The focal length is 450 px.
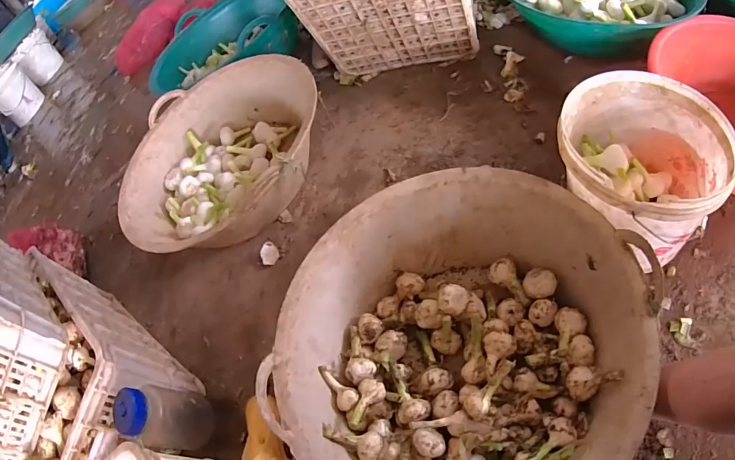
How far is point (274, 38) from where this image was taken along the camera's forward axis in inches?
47.23

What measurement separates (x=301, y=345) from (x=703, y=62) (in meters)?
1.062

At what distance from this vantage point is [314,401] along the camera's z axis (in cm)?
62.7

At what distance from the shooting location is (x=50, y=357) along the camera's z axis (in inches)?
22.88

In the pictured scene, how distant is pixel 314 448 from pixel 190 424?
0.790ft

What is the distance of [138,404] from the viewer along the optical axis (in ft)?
1.927

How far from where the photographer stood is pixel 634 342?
19.33 inches

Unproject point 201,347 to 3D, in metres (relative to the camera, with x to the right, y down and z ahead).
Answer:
(-0.364, 0.233, 0.904)

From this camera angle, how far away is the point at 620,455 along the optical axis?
1.352 feet

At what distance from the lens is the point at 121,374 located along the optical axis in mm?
636

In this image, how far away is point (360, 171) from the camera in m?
0.974

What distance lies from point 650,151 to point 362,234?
0.542 m

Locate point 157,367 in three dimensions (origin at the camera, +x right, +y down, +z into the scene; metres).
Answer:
(-0.403, 0.232, 0.754)

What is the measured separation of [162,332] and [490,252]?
760 millimetres

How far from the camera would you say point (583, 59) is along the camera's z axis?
3.102 ft

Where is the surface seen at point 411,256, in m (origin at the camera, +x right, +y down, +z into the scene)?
(0.077, 0.046, 0.787)

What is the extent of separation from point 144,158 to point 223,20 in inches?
28.89
